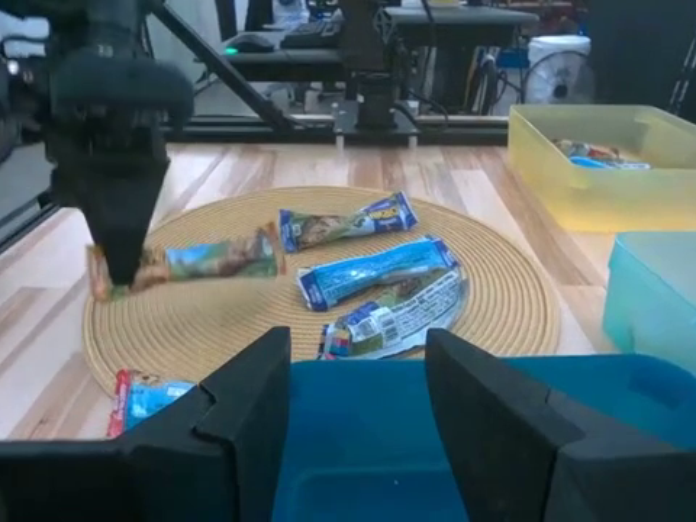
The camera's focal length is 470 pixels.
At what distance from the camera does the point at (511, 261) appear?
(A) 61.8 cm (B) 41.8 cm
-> (B) 41.8 cm
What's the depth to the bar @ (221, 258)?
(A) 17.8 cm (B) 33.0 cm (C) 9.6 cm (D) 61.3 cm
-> (B) 33.0 cm
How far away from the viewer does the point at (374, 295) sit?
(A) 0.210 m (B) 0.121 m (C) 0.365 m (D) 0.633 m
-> (C) 0.365 m
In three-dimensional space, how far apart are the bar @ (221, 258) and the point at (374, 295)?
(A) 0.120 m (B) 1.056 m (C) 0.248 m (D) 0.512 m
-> (A) 0.120 m
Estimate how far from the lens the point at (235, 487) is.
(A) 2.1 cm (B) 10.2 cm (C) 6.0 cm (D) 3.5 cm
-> (C) 6.0 cm
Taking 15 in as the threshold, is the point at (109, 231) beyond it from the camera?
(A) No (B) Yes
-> (A) No
